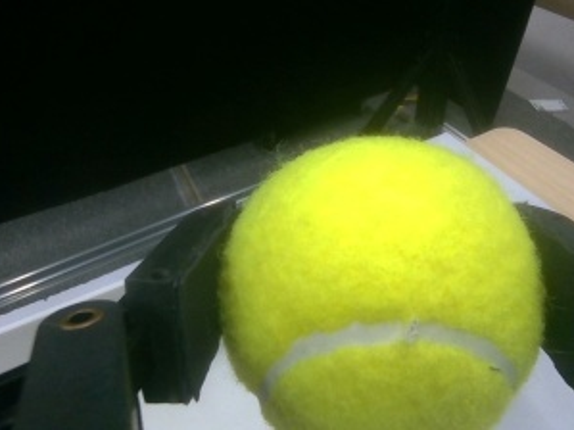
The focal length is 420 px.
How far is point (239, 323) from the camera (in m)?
0.08
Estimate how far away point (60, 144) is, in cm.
107.0
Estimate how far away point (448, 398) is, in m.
0.07
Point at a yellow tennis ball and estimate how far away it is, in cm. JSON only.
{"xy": [382, 285], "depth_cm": 6.8}
